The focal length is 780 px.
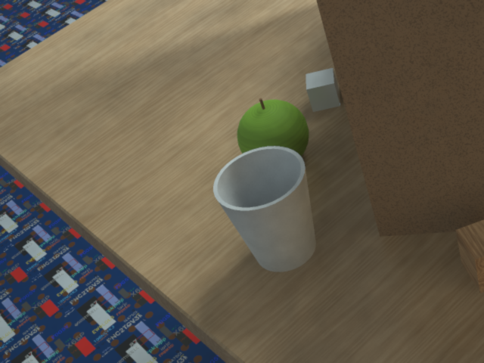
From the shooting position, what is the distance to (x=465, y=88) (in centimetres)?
48.5

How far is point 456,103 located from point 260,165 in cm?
16.1

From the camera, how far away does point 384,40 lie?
0.474 meters

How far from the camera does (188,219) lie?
2.199ft

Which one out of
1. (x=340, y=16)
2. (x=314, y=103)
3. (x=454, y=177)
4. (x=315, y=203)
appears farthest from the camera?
(x=314, y=103)

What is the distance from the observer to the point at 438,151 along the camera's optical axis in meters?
0.523

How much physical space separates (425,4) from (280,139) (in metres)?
0.219

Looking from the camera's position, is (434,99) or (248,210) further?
(248,210)

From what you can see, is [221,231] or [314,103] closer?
[221,231]

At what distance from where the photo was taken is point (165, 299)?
23.98 inches

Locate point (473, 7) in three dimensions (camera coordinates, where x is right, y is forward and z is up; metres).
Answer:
(0.132, 0.447, 0.100)

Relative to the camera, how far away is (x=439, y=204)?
1.819 ft

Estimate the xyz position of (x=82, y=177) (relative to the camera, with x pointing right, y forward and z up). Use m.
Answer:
(-0.156, 0.768, 0.004)

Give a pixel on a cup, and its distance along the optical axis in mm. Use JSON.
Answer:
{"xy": [275, 221], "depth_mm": 548}

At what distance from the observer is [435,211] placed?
56.0cm

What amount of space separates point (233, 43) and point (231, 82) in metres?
0.081

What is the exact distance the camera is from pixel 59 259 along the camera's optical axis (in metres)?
2.076

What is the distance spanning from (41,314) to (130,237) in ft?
4.422
